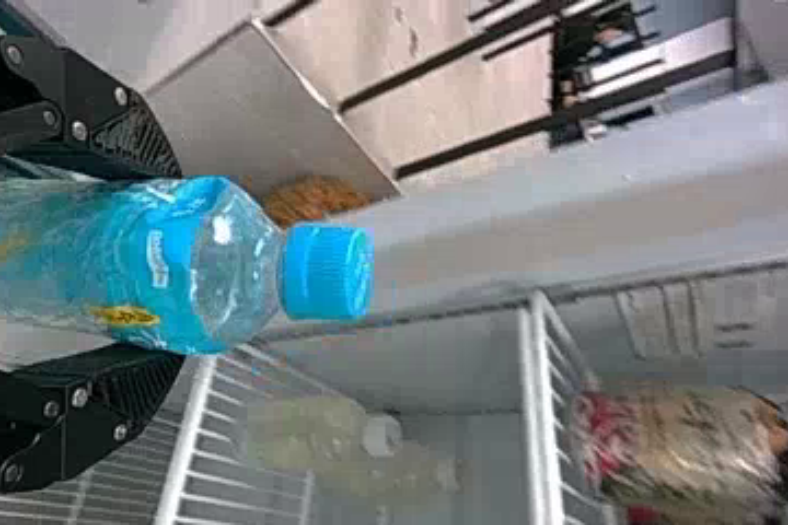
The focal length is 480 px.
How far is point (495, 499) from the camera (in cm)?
55.4
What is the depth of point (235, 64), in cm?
109.3
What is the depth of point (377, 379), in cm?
52.5
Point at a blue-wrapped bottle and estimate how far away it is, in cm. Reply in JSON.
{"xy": [154, 263], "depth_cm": 14.6}
